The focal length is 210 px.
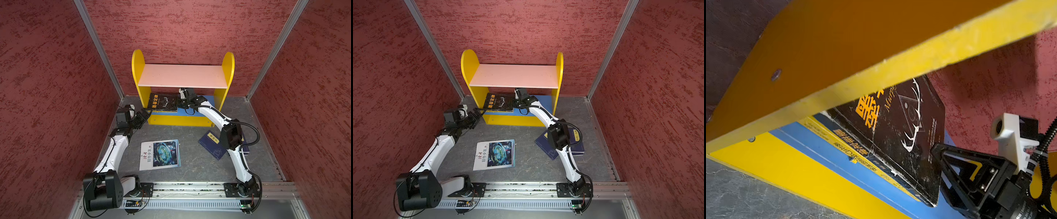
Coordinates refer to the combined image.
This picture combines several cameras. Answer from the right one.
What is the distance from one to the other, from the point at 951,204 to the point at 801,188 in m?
0.22

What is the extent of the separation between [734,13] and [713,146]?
0.597 feet

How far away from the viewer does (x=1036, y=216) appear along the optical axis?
0.760ft

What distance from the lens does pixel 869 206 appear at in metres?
0.39

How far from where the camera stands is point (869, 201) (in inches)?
15.53

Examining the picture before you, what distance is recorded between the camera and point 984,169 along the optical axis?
0.24 meters

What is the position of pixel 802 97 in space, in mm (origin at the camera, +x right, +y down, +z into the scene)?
(-40, -5, 105)

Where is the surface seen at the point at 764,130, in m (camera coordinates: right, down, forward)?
(-0.079, 0.014, 0.137)

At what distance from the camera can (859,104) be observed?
6.59 inches

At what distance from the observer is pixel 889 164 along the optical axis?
0.606 ft

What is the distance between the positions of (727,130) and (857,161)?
0.10 meters

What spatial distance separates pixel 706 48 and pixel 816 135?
7.40 inches

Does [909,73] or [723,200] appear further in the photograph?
[723,200]

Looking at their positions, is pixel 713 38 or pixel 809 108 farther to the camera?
pixel 713 38

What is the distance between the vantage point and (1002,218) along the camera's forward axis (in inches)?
8.44

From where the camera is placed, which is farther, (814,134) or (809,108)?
(814,134)

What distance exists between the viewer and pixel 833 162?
0.17 meters
